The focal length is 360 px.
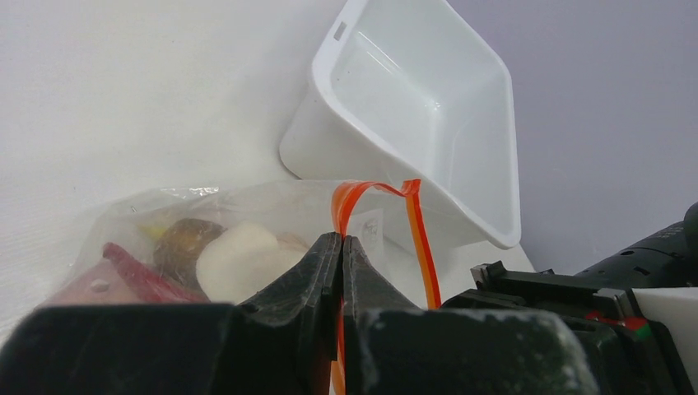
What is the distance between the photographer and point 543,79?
0.649m

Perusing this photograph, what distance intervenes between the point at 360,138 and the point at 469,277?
35.9cm

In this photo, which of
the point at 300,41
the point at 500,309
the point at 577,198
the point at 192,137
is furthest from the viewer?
the point at 577,198

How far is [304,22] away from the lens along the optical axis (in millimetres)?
578

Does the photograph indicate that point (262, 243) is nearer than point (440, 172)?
Yes

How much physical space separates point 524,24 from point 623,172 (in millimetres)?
317

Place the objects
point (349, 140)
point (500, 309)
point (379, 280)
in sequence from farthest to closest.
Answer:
point (349, 140) → point (500, 309) → point (379, 280)

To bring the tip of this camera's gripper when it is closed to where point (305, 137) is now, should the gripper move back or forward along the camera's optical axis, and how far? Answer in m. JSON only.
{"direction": "forward", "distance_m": 0.230}

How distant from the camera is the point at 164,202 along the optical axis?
336mm

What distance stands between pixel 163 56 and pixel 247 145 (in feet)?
0.437

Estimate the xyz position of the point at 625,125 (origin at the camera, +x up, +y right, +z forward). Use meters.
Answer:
(0.129, 0.460, 0.596)

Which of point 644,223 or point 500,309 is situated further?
point 644,223

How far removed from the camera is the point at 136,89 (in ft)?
1.191

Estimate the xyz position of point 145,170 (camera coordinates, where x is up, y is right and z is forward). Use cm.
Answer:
(3.0, -19.9, 33.8)

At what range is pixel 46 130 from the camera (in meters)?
0.301

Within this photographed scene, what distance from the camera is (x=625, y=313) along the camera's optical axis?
124 mm

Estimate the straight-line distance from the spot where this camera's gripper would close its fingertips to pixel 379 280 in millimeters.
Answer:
56

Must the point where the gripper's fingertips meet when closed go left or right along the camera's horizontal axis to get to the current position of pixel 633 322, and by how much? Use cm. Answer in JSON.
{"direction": "right", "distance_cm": 10.1}

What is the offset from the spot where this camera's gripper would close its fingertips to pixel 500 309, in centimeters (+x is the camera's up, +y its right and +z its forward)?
(-3.4, 7.3, 1.8)

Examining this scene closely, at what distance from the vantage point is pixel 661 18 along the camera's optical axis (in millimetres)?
539

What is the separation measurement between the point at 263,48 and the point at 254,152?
17.4cm

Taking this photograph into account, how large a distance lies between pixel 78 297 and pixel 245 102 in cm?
27.3

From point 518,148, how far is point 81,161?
69.4 centimetres

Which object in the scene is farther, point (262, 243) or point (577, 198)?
point (577, 198)

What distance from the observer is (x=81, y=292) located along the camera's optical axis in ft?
0.882

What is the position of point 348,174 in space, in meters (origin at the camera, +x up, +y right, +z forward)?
(0.030, -0.006, 0.394)

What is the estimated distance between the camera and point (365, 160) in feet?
1.189
